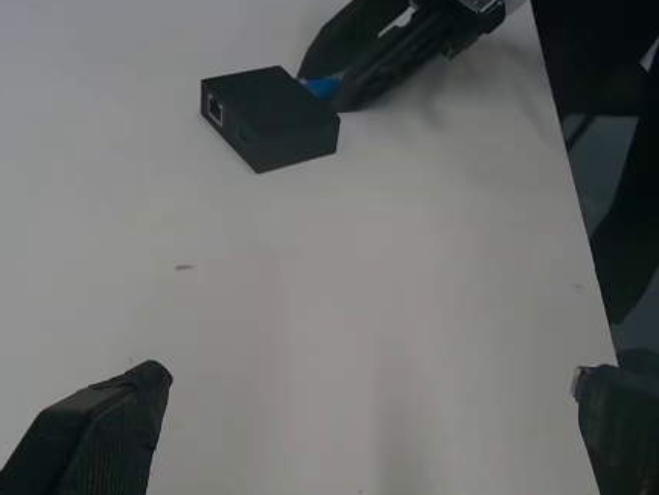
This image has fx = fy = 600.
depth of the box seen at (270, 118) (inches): 10.3
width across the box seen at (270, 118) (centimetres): 5.3
